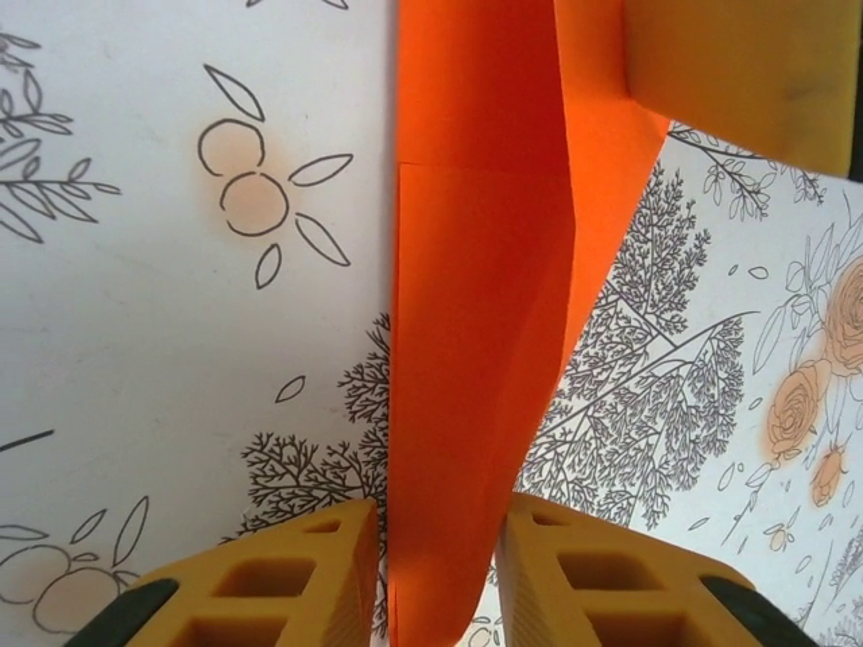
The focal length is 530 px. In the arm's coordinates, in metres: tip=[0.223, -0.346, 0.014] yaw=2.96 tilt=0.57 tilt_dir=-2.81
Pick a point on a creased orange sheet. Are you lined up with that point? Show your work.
Creased orange sheet: pixel (526, 154)
Going straight down, the gripper lands at: (436, 521)
Gap right in the image ≈ 0.014 m
Gap up in the image ≈ 0.062 m
Image right, in the arm's axes = (cos(yaw), sin(yaw)) = (cos(2.96), sin(2.96)) = (-0.984, 0.181)
Image up, in the arm's axes = (-sin(yaw), cos(yaw)) = (-0.181, -0.984)
Move = gap right * image right + gap up * image up = 0.014 * (-0.984, 0.181) + 0.062 * (-0.181, -0.984) = (-0.025, -0.058) m
Goal = tip + move = (0.223, -0.346) + (-0.025, -0.058) = (0.198, -0.404) m
Distance to move = sqrt((-0.025)^2 + (-0.058)^2) = 0.063 m
Lined up (within 0.02 m)? 0.063 >= 0.02, so no
